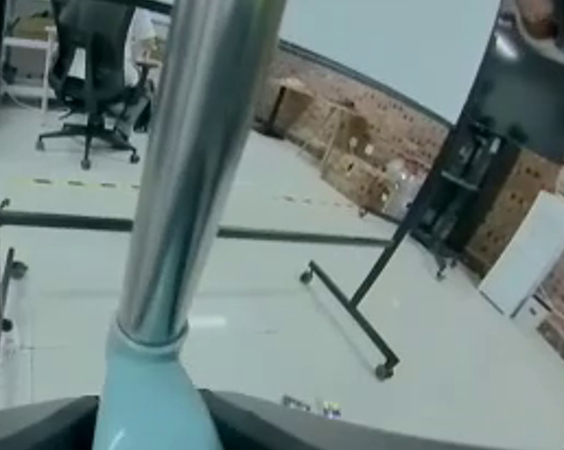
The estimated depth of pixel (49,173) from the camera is 1.40 m.
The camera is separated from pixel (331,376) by 1.08 m.
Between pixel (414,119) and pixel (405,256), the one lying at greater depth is pixel (414,119).
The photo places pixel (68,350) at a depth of 0.69 m.
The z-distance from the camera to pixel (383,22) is 0.71 m.
